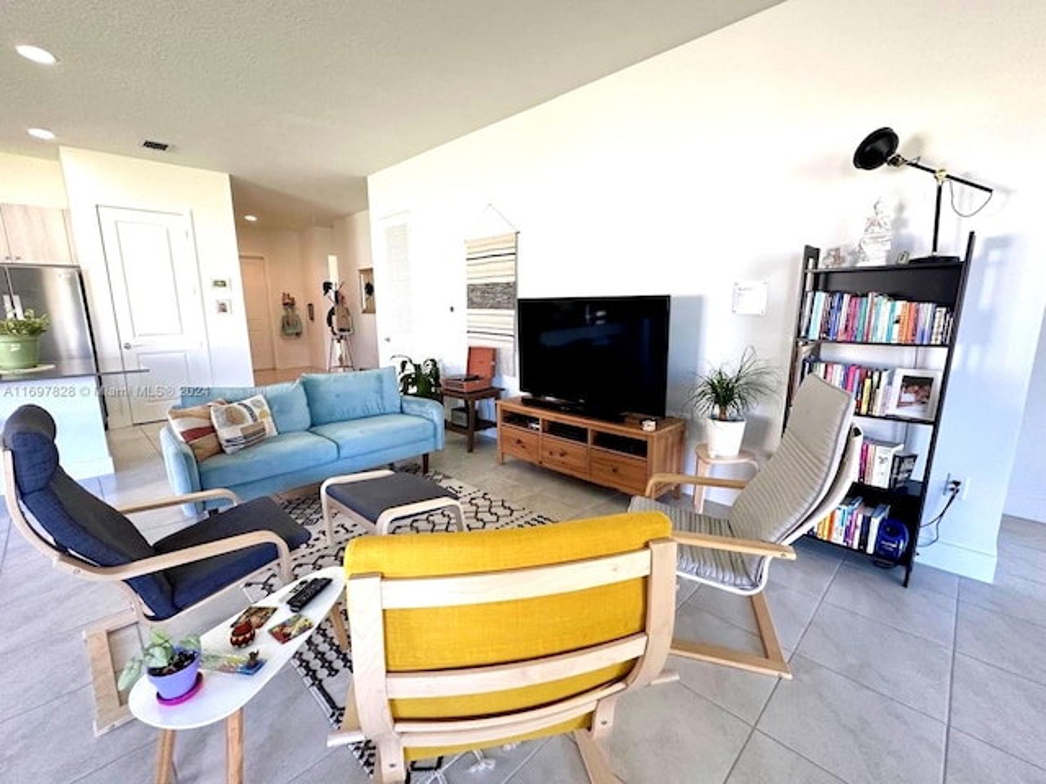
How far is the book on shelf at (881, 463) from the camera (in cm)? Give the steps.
Opposite edges: (884, 440), (874, 486)
Real size ~ 22.9 cm
Size in pixels = sqrt((884 - 874)**2 + (486 - 440)**2) = 47 px
Focal length ~ 450 px
Distance = focal length * real size / size in pixels = 450 * 22.9 / 47 = 219.3 cm
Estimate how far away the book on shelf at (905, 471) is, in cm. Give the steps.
Opposite edges: (906, 453), (901, 486)
Real size ~ 16.1 cm
Size in pixels = sqrt((906 - 901)**2 + (486 - 453)**2) = 33 px
Distance = focal length * real size / size in pixels = 450 * 16.1 / 33 = 219.5 cm
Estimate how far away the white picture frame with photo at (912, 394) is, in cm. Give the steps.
Opposite edges: (916, 369), (909, 419)
Real size ~ 24.1 cm
Size in pixels = sqrt((916 - 909)**2 + (419 - 369)**2) = 50 px
Distance = focal length * real size / size in pixels = 450 * 24.1 / 50 = 216.9 cm
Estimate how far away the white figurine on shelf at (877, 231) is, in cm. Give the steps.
Opposite edges: (881, 197), (871, 265)
Real size ~ 32.3 cm
Size in pixels = sqrt((881 - 871)**2 + (265 - 197)**2) = 69 px
Distance = focal length * real size / size in pixels = 450 * 32.3 / 69 = 210.7 cm
